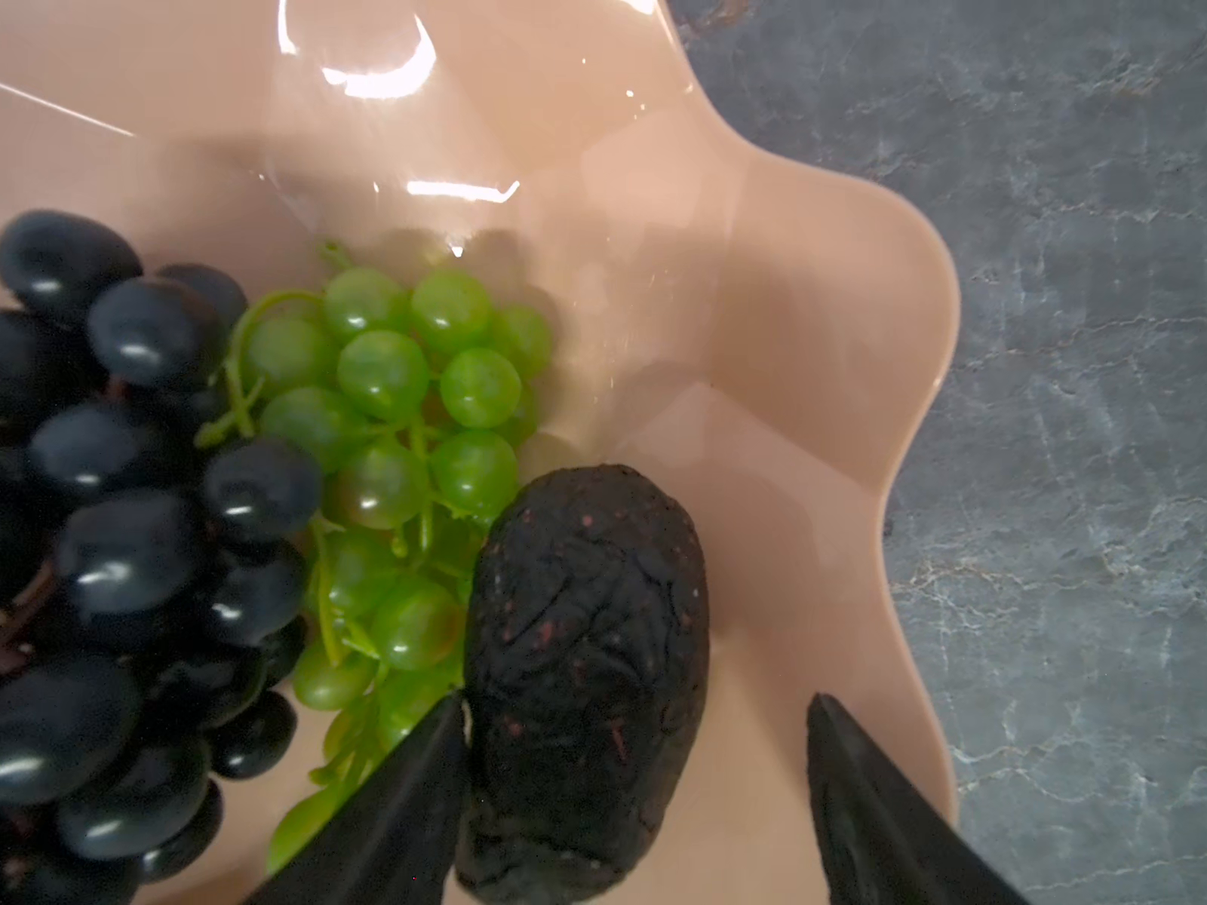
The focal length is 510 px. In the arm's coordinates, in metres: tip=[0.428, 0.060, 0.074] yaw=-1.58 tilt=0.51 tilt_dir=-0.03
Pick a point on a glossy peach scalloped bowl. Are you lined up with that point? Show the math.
Glossy peach scalloped bowl: pixel (514, 136)
Where the gripper would land: (627, 726)
Error right in the picture ≈ -0.027 m
Error up in the picture ≈ 0.120 m
Picture right, in the arm's axes = (cos(yaw), sin(yaw)) = (cos(-1.58), sin(-1.58)) = (-0.009, -1.000)
Picture up, in the arm's axes = (-sin(yaw), cos(yaw)) = (1.000, -0.009)
Move = error right × picture right + error up × picture up = -0.027 × (-0.009, -1.000) + 0.120 × (1.000, -0.009) = (0.120, 0.026) m
Goal = tip + move = (0.428, 0.060) + (0.120, 0.026) = (0.548, 0.086) m
Distance to move = √(0.120² + 0.026²) = 0.123 m
Lined up (within 0.02 m)? 0.123 ≥ 0.02, so no
